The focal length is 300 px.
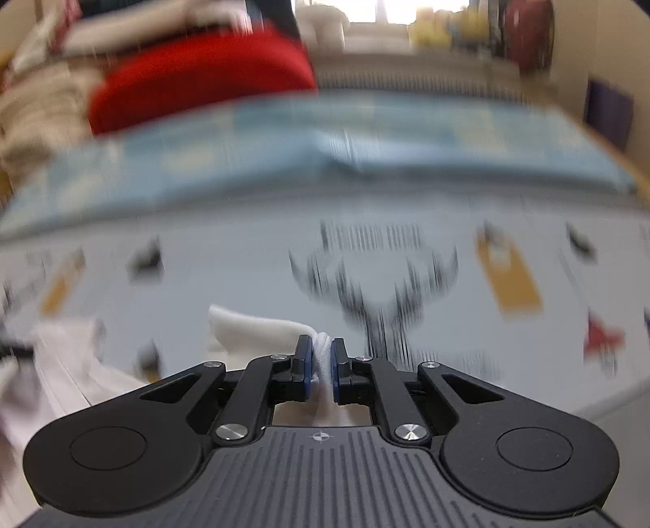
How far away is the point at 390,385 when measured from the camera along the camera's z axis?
0.08 meters

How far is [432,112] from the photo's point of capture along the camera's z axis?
0.57 m

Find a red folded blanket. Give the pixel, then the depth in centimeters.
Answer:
(203, 77), 50.8 centimeters

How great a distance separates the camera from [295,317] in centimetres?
29.2

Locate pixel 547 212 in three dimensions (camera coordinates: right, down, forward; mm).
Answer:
(358, -95, 377)

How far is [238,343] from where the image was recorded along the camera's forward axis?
0.17 m

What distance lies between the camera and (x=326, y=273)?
1.077 feet

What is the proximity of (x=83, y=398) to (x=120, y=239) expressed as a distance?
29.8 centimetres

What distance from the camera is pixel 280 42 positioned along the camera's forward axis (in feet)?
1.89

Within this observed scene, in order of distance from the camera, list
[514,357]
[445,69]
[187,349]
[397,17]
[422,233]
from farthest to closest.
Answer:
[397,17] → [445,69] → [422,233] → [187,349] → [514,357]

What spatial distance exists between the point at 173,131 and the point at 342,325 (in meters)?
0.58

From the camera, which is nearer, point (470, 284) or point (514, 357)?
point (514, 357)

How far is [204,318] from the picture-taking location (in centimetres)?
29.8

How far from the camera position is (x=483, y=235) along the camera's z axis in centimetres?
34.9

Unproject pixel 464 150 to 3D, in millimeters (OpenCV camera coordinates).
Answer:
(266, -225, 486)

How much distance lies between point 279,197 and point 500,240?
12.45 inches

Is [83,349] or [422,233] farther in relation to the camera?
[422,233]

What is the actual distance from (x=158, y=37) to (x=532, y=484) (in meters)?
0.90
